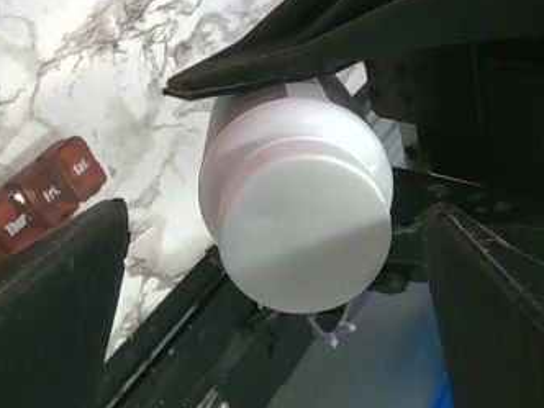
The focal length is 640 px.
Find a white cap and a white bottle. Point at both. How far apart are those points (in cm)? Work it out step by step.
White cap: at (305, 217), depth ≈ 14.2 cm
White bottle: at (294, 181), depth ≈ 13.9 cm
Difference across the image ≈ 0.9 cm
Depth difference = 14.2 − 13.9 = 0.3 cm
Straight-line distance = √(difference across the image² + depth difference²) = √(0.9² + 0.3²) = 0.9 cm
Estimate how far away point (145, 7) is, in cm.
52.0
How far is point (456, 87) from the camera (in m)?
0.207
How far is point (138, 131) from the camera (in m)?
0.498
